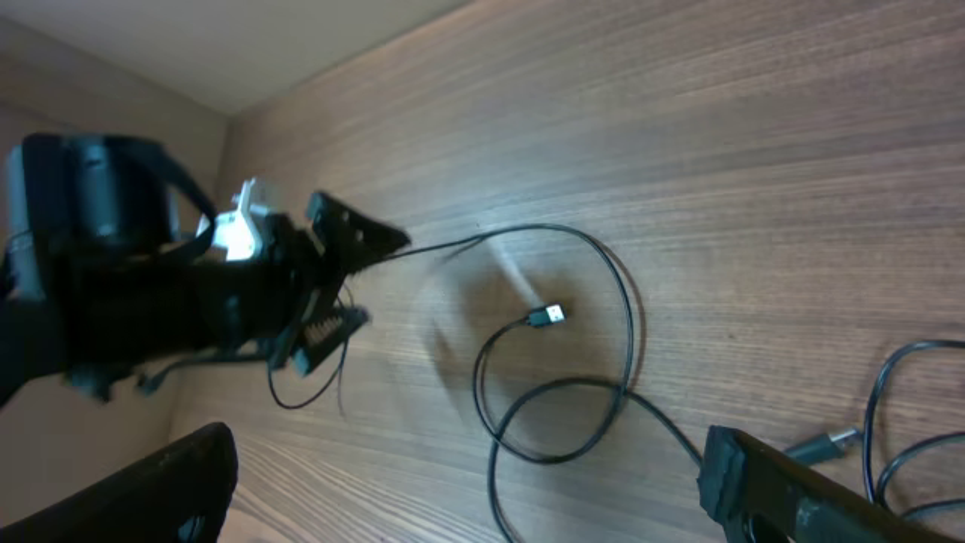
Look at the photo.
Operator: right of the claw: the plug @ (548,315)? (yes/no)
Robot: Yes.
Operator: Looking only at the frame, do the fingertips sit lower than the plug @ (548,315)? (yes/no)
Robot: Yes.
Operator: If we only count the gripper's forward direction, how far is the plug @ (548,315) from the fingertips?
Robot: 26.2 cm forward.
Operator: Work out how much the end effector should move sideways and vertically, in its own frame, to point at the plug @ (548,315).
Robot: 5.3 cm right and 12.0 cm down.
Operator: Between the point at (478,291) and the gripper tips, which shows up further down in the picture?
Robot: The gripper tips.
